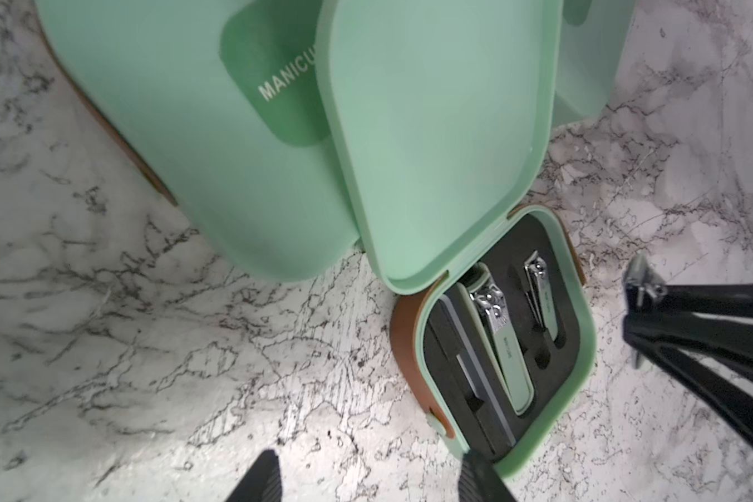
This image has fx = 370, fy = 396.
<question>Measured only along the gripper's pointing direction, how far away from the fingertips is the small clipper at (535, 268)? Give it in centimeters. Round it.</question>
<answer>11 centimeters</answer>
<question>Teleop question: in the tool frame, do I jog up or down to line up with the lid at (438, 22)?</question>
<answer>up</answer>
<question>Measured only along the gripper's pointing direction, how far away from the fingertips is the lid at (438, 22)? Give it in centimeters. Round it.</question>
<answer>6 centimeters</answer>
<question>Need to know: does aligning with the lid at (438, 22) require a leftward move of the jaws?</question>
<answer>no</answer>
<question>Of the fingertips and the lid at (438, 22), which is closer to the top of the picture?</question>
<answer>the lid at (438, 22)</answer>
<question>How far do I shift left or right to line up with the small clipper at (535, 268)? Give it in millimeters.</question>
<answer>right 89 millimeters</answer>
